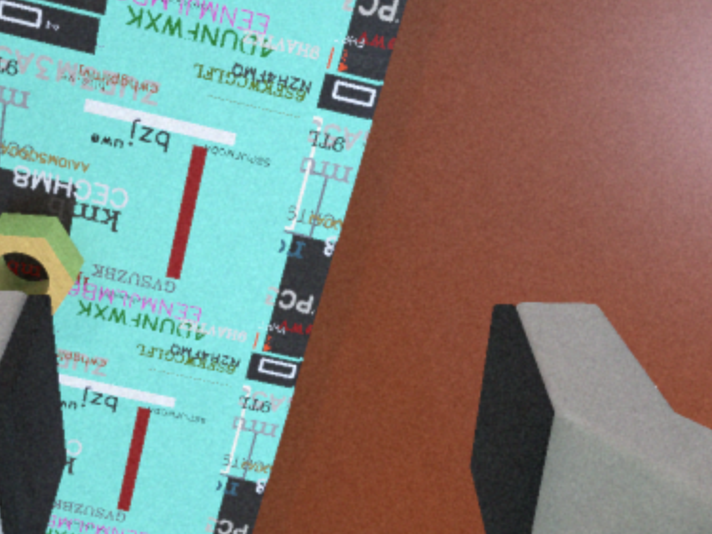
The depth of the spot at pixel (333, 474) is 337 mm.
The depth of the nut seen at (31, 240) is 262 mm.
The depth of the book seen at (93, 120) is 262 mm.
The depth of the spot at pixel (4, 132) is 262 mm.
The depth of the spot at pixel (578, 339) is 91 mm.
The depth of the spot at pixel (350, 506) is 343 mm.
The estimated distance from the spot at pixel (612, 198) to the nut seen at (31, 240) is 161 mm.
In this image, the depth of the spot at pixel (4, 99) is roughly 258 mm.
